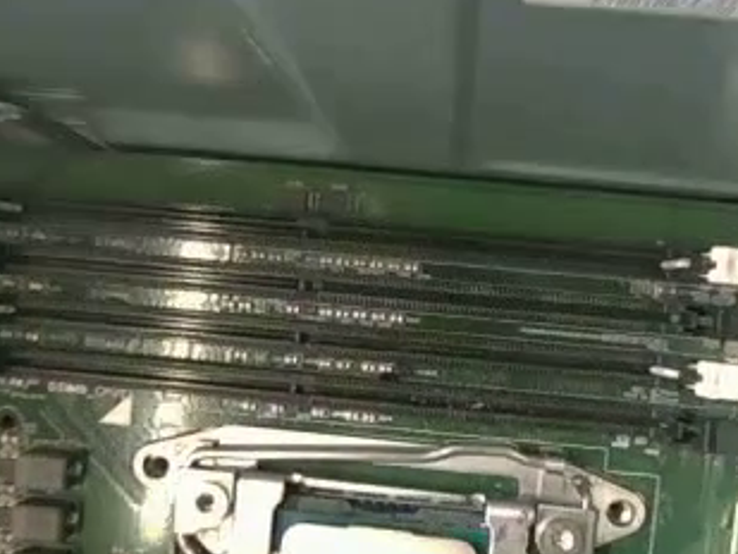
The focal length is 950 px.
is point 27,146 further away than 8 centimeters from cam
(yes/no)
Yes.
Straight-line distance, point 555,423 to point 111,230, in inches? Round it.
Approximately 4 inches.
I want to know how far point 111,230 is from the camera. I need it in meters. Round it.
Around 0.20 meters.
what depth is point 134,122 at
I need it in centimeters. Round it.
The camera is 17 centimeters from point 134,122.
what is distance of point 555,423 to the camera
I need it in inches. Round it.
It's 7 inches away.
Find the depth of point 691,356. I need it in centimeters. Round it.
Approximately 17 centimeters.
